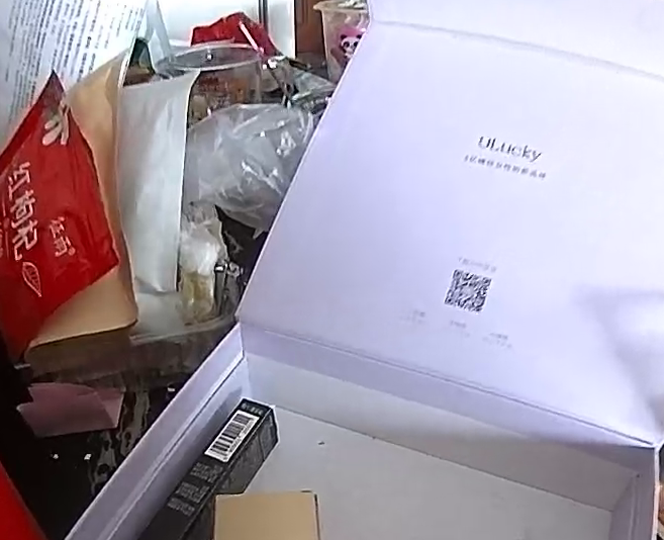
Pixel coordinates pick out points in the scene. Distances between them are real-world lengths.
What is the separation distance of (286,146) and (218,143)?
3.8cm

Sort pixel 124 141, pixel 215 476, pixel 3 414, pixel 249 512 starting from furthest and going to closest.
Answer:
pixel 124 141, pixel 3 414, pixel 215 476, pixel 249 512

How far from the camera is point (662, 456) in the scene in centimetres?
26.0

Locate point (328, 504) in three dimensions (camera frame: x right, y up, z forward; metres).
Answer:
(-0.002, -0.114, 0.288)

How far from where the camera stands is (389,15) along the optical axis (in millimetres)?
386

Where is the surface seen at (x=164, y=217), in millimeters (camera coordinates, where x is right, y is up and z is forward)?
(-93, 32, 341)

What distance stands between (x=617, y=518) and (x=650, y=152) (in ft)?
0.65

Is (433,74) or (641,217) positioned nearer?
(641,217)

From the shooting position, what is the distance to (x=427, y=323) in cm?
29.6

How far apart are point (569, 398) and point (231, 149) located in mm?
218

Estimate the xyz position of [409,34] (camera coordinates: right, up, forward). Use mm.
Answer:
(48, 154, 381)

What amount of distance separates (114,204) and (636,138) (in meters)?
0.28

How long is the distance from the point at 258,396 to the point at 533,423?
153 millimetres

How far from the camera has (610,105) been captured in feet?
1.08

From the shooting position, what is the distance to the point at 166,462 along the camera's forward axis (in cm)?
27.2

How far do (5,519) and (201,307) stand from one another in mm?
168

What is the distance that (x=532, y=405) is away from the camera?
27.1 centimetres

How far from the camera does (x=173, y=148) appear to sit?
34.0 centimetres

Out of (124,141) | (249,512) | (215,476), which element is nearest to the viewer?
(249,512)

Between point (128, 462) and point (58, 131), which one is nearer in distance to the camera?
point (128, 462)

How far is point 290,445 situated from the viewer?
0.32 metres

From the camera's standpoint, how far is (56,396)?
0.31m

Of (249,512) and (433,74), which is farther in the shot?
(433,74)
